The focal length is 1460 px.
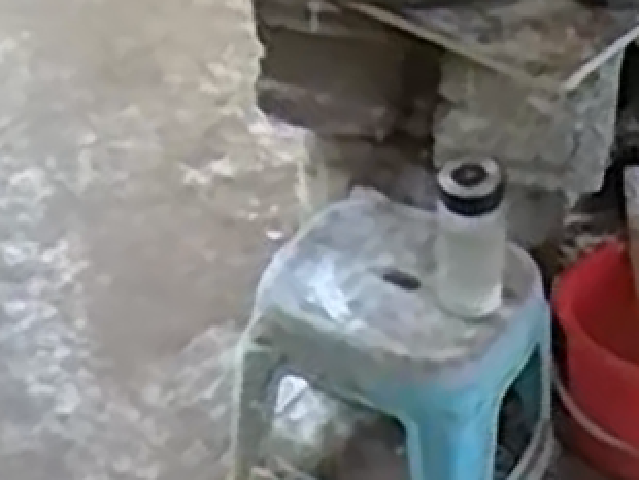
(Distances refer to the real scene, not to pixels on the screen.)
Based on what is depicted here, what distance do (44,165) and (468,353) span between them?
1105mm

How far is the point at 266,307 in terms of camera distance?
1672mm

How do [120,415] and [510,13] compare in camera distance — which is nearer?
[510,13]

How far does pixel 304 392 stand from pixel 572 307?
37.6cm

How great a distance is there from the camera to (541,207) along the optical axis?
6.540 ft

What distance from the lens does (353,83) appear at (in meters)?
1.832

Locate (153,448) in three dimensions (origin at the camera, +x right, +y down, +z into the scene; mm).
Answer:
(-221, 277, 1951)

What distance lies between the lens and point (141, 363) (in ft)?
7.048

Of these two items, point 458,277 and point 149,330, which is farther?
point 149,330

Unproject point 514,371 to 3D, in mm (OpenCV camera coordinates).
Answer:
(216, 146, 1636)

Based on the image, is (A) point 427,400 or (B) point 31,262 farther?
(B) point 31,262

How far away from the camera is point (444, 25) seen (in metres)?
1.693

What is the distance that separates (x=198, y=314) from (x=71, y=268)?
0.736 ft

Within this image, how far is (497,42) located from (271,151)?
0.887 meters

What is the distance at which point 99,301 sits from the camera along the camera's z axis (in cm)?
220.4

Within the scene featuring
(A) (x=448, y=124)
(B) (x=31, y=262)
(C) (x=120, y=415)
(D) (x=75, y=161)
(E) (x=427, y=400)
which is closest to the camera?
(E) (x=427, y=400)

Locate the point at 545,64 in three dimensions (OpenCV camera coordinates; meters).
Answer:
(0.247, -0.192, 1.602)

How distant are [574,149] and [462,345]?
0.989 feet

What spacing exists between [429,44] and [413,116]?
14.0 cm

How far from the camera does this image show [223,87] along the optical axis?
2620mm

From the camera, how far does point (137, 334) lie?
85.86 inches

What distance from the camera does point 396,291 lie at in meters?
1.674

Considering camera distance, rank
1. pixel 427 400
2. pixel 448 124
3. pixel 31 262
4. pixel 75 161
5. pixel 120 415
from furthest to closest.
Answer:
pixel 75 161
pixel 31 262
pixel 120 415
pixel 448 124
pixel 427 400
